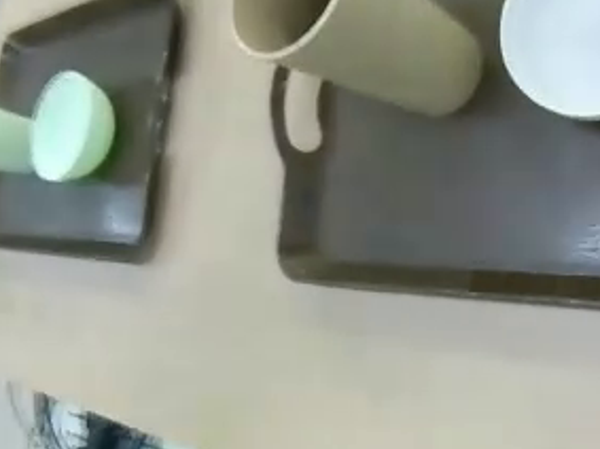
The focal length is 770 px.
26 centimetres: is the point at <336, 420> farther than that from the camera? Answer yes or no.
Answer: Yes.
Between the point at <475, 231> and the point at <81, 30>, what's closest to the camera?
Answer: The point at <475, 231>.
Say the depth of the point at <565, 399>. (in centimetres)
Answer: 43.9 centimetres.
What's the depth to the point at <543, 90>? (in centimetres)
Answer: 44.3 centimetres.
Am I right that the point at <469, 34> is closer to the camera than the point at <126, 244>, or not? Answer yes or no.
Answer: Yes.
